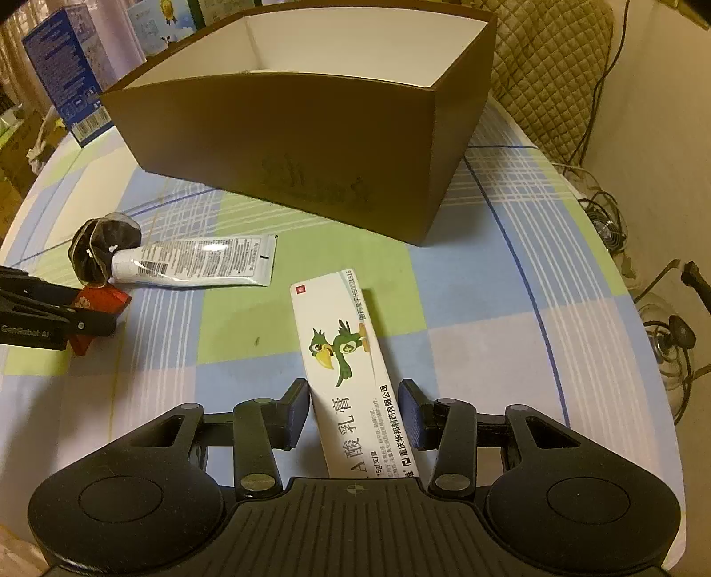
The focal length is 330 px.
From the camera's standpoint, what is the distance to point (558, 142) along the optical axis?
64.8 centimetres

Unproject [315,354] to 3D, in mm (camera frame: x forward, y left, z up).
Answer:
(144, 17, -21)

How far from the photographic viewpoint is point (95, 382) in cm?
19.5

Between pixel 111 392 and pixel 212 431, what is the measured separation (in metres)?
0.177

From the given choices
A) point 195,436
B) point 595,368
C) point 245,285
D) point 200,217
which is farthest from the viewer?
point 200,217

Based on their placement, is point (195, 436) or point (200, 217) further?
point (200, 217)

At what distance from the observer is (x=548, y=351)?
0.177 meters

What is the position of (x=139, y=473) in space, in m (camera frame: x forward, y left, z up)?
(0.051, 0.044, -0.034)

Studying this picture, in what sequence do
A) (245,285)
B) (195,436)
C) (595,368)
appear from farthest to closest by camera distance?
(245,285) > (595,368) > (195,436)

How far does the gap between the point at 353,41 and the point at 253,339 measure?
0.363 metres

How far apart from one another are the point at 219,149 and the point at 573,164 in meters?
0.854

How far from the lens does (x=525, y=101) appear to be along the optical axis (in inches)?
22.26

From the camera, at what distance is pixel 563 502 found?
45 millimetres

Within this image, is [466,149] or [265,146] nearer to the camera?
[265,146]

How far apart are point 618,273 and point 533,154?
0.477ft

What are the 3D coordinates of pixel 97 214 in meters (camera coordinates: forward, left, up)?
(0.293, 0.303, 0.110)

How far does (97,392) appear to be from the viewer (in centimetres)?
19.1

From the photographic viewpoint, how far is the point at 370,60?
1.063 feet

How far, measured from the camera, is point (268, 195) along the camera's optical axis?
252 mm

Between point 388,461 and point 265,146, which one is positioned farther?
point 265,146

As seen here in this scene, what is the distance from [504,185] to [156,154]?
13.06 inches

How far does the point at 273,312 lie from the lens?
0.209 m

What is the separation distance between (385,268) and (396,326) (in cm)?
4.2
